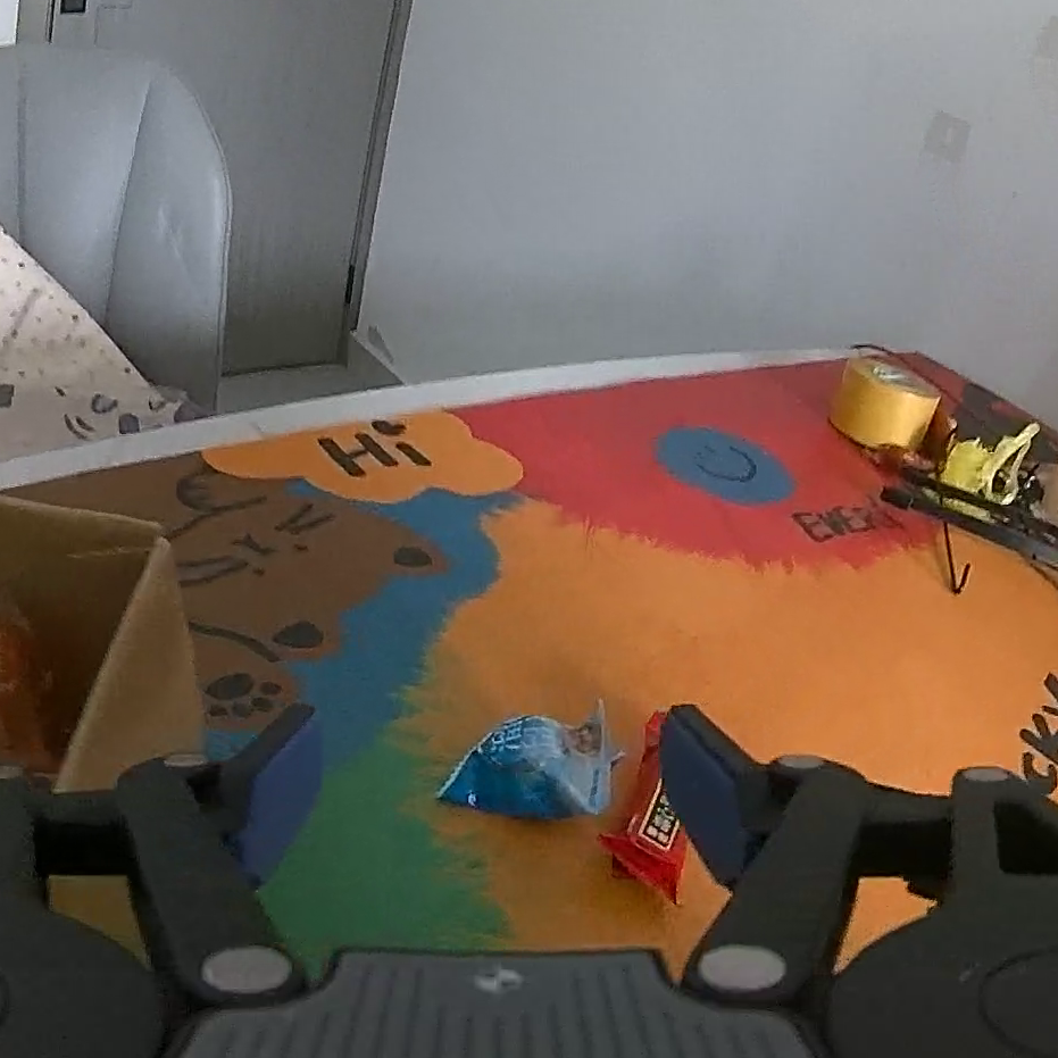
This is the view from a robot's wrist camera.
- After exchanging the positions of the blue snack packet near (538, 767) and the yellow tape roll, would the camera see the yellow tape roll as the nearer of the two?
= yes
- If the camera's view of one object were obstructed by the other after lining them up, which would be doing the obstructing, the yellow tape roll or the blue snack packet near (538, 767)?
= the blue snack packet
- If detections are sorted by top-left-origin y in descending order, which comes first, the blue snack packet near (538, 767) or the yellow tape roll?
= the blue snack packet
- Should the operator aim the camera further left or right to frame the yellow tape roll in the middle?
= right
- Asked to hand over the right-hand one of the two as seen in the picture, which would you give, the blue snack packet near (538, 767) or the yellow tape roll?
= the yellow tape roll
